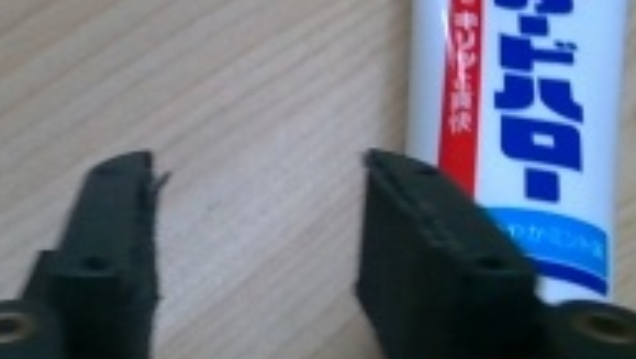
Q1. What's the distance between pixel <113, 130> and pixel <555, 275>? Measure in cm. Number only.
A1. 10.5

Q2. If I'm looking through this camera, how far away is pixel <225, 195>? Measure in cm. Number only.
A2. 17.2

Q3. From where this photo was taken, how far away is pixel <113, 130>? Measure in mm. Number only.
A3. 173

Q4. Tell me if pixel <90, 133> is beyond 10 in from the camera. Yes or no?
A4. No.

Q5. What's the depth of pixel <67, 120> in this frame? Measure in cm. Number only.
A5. 17.2

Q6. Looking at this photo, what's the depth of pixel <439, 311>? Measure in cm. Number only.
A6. 8.1

